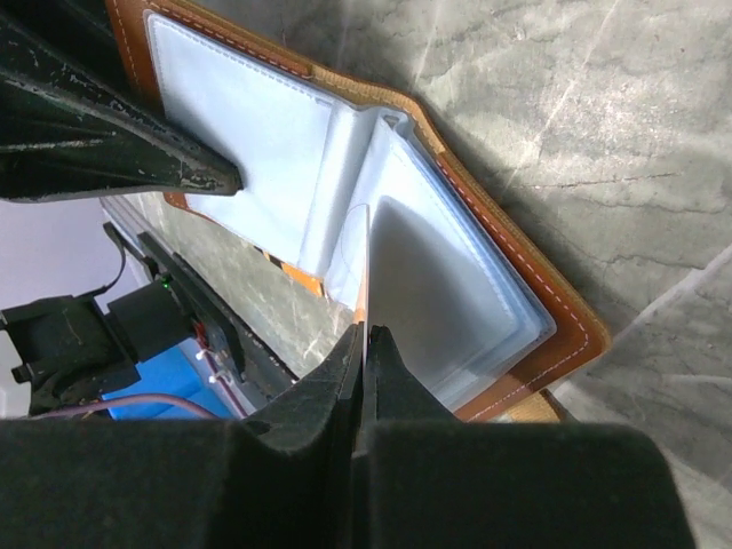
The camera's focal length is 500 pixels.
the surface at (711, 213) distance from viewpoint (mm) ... 81
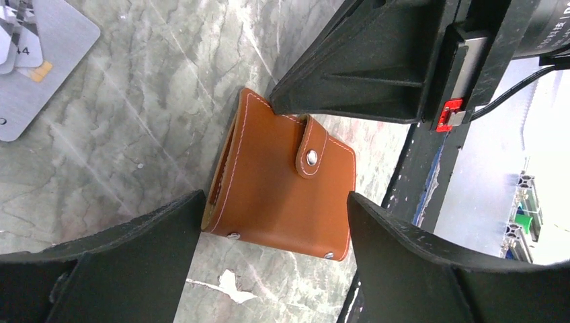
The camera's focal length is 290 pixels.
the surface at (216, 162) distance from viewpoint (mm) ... 158
